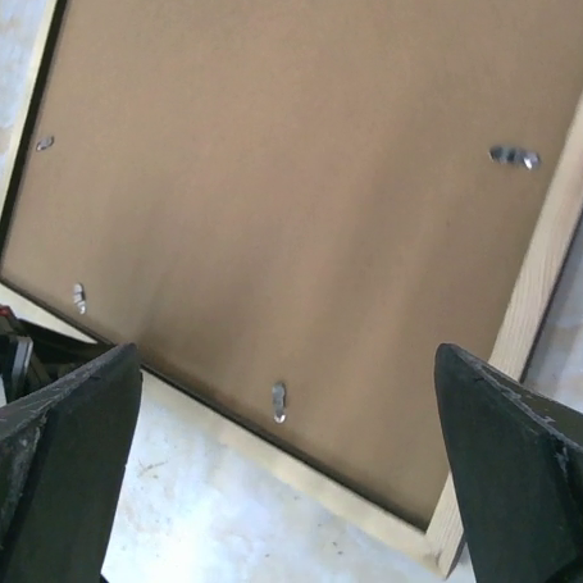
| left/right shift for the brown board at pixel [281, 217] | 9 millimetres left. |
| the brown board at pixel [281, 217] along-axis distance ahead of gripper | 167 millimetres. |
